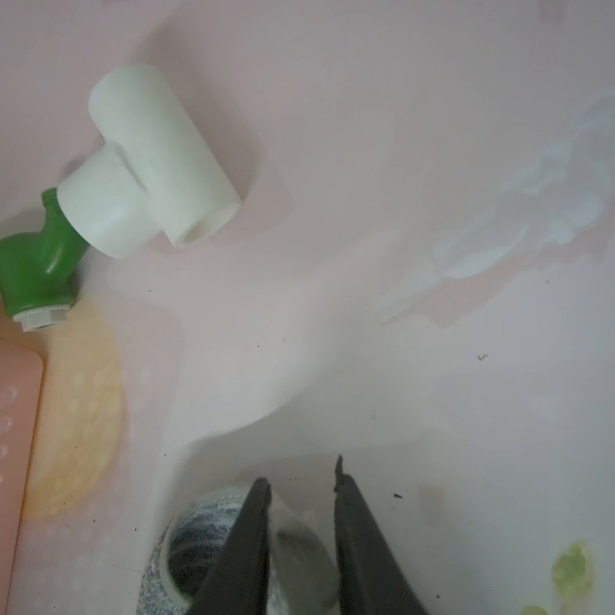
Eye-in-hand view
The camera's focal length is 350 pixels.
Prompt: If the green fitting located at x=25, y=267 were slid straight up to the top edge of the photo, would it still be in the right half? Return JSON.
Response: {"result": "no"}

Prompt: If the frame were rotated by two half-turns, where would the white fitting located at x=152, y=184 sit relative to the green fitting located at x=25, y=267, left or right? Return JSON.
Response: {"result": "right"}

